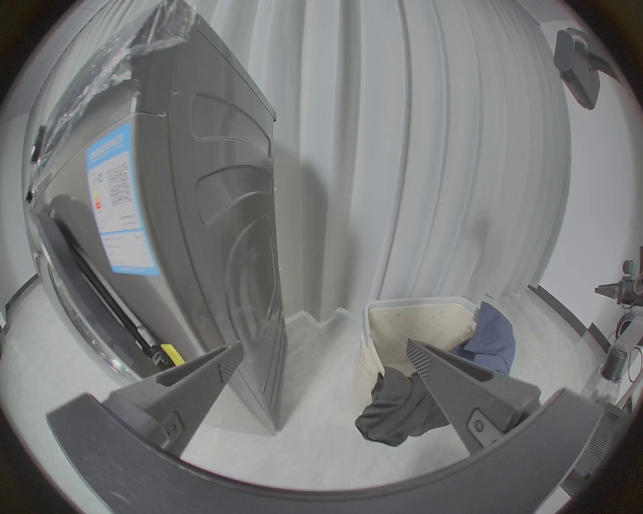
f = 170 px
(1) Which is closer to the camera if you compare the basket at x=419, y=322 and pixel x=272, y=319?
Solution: pixel x=272, y=319
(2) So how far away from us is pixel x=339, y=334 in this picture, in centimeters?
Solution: 77.9 centimeters
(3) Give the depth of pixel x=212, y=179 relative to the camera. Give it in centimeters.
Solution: 15.4 centimeters
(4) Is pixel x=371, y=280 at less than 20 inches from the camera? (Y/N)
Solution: N
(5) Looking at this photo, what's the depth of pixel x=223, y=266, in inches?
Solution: 7.5 inches
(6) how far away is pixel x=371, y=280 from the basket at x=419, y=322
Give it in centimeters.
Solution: 29.1 centimeters
